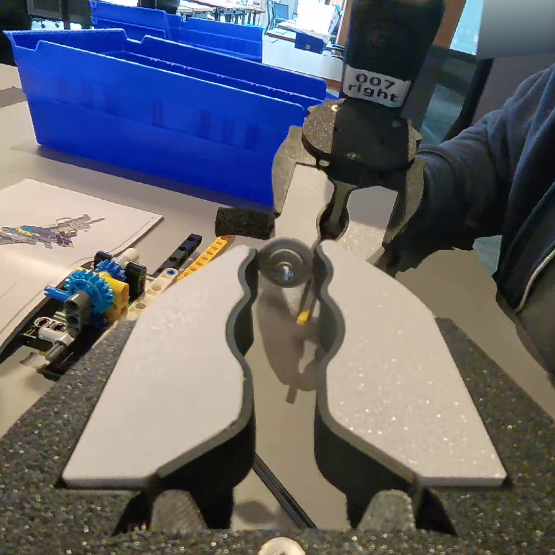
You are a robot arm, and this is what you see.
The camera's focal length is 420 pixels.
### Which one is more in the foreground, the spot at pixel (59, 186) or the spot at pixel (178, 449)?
The spot at pixel (178, 449)

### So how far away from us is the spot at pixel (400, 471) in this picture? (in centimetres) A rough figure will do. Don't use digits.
Six centimetres

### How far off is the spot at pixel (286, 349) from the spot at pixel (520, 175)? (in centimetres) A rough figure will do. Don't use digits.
Twenty-five centimetres

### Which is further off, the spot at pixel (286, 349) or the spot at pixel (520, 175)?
The spot at pixel (520, 175)

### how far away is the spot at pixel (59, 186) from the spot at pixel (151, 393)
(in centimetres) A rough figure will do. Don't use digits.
Thirty-six centimetres

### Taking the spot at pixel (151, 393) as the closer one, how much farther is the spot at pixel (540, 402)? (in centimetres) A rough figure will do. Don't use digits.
Eighteen centimetres

